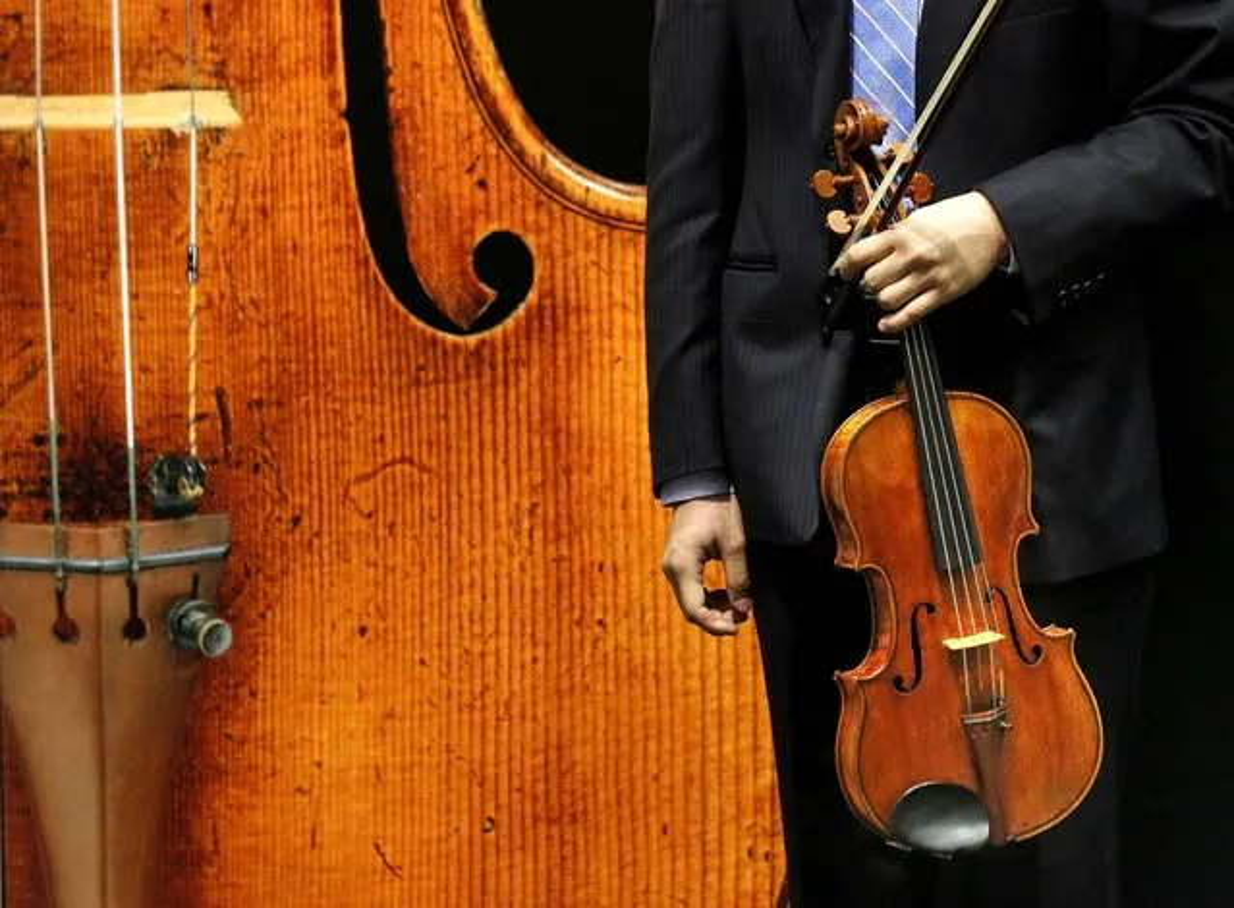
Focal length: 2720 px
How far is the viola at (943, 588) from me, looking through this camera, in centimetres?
233.0 cm.

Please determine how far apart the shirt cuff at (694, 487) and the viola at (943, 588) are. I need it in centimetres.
39.1 cm.

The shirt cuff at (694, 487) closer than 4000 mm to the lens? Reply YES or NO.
YES.

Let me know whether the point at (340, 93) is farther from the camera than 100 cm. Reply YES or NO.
YES.

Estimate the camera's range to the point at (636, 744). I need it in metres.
3.133 m.

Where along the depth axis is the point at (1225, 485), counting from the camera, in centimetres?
299.3 cm.

